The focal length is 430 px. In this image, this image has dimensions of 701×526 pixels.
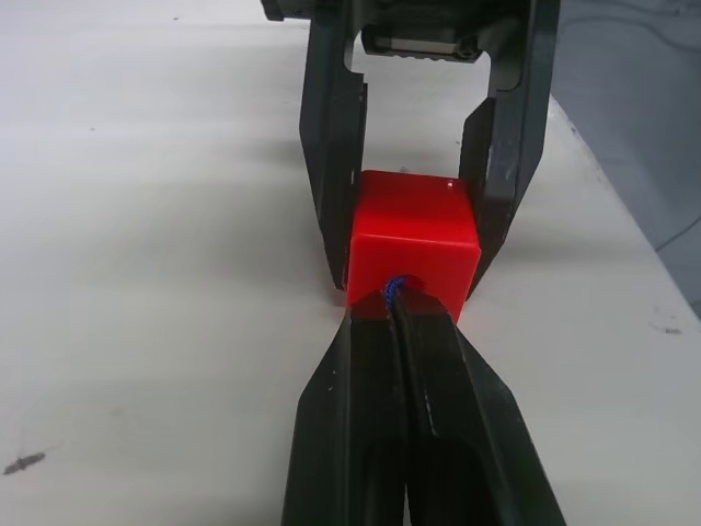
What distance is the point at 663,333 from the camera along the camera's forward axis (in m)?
0.122

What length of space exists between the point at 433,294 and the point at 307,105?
0.182ft

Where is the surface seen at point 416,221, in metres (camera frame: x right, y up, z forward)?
(0.016, 0.009, 0.103)

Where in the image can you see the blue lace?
(391, 289)

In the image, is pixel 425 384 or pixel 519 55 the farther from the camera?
pixel 519 55

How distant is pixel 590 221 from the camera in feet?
0.494

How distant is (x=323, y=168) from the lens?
0.105 metres

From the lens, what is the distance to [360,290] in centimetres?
10.8

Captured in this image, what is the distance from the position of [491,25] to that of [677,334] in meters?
0.101

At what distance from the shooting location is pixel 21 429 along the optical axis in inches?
3.88

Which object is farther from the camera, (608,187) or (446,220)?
(608,187)

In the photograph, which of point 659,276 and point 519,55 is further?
point 659,276

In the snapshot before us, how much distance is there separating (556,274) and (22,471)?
0.480ft

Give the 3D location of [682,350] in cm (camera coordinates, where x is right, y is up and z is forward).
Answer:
(9.3, -2.5, 11.9)

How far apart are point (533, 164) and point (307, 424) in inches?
2.99

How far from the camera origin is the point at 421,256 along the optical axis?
0.100 m

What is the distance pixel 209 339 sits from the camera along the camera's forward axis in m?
0.114

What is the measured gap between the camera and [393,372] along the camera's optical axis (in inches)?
2.59
